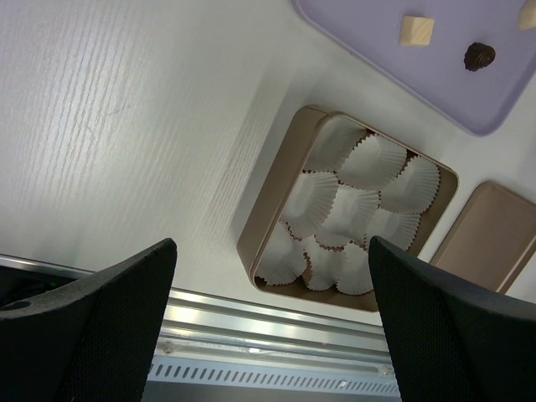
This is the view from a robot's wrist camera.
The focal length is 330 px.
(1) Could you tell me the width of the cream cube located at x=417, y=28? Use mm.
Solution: That'd be about 28 millimetres.
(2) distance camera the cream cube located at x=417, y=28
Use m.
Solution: It's 0.311 metres away.
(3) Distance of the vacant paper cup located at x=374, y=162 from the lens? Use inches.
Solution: It's 14.1 inches away.
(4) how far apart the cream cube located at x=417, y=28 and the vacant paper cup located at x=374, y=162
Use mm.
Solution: It's about 134 millimetres.
